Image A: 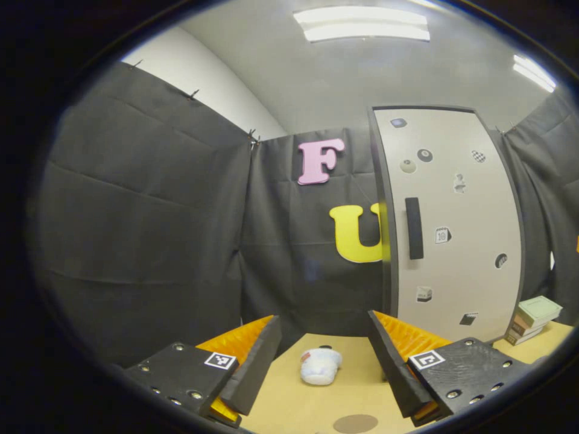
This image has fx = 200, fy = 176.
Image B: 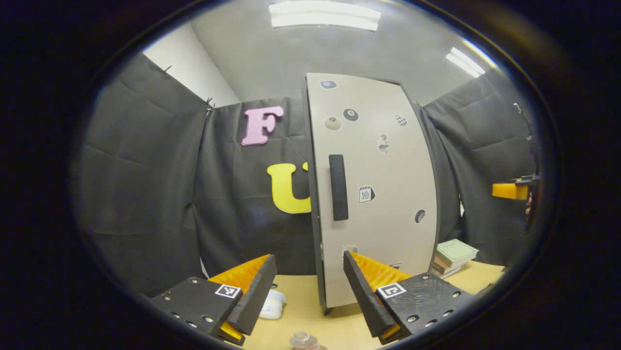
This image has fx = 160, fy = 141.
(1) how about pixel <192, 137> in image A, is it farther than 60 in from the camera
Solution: no
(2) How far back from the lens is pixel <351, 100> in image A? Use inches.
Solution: Approximately 78 in.
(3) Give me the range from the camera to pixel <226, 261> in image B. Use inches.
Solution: 30 in, roughly.
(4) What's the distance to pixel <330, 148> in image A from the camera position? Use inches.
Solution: Maybe 44 in.
